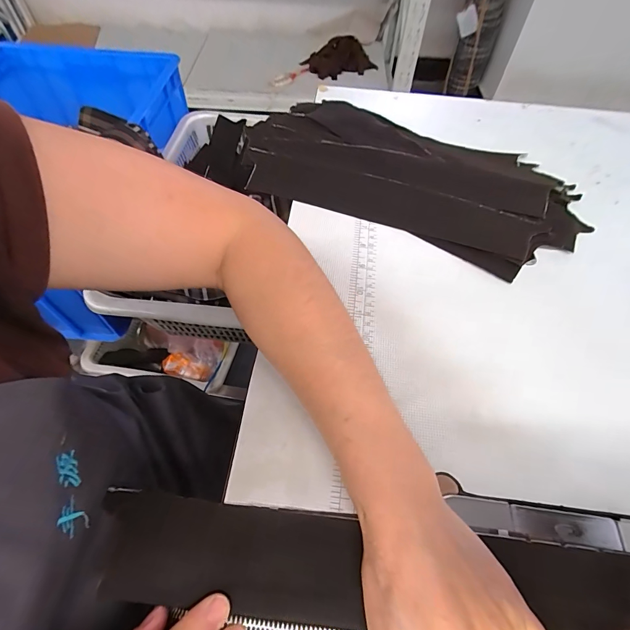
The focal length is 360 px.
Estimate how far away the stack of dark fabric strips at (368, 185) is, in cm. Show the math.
Opposite edges: (215, 122), (576, 243)
Real size: about 40.8 cm
Apparent size = sqrt((576 - 215)^2 + (243 - 122)^2) = 381 px
Distance from the camera = focal length * real size / apparent size = 360 * 40.8 / 381 = 38.6 cm
